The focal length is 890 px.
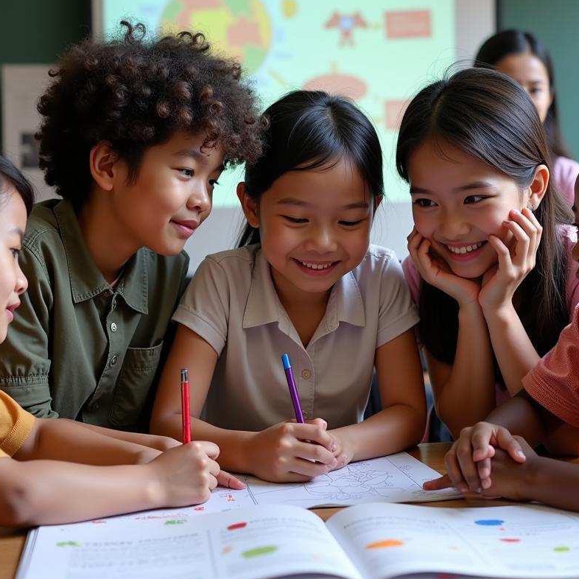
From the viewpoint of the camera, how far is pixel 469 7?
3.52m

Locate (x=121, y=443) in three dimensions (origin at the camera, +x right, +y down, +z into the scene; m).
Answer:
(-0.22, 0.20, 1.16)

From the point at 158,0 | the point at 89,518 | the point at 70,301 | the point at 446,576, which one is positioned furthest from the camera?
the point at 158,0

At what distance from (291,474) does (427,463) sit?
0.21 meters

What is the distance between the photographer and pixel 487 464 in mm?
995

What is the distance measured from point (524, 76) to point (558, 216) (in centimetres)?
129

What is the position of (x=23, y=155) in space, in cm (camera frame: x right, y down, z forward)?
(-102, -52, 343)

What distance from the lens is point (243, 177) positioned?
1604 mm

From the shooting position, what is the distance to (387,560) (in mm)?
765

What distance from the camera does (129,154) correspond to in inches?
56.9

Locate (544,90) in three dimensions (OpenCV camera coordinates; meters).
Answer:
(0.80, -0.62, 2.75)

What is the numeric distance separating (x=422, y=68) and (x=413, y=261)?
2188 mm

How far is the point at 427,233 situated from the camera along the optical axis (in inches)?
57.1

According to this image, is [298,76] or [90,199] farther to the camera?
[298,76]

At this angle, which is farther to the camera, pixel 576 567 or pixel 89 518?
pixel 89 518

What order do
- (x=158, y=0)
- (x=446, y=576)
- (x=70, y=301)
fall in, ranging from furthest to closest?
(x=158, y=0)
(x=70, y=301)
(x=446, y=576)

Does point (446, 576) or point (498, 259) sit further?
point (498, 259)

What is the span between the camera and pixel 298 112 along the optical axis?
4.79ft

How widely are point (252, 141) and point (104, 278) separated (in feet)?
1.10

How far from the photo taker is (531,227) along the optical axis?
4.61 ft

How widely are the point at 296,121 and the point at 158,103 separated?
0.22 metres

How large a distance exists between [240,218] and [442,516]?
2.58m

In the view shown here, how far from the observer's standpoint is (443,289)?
1.47 meters
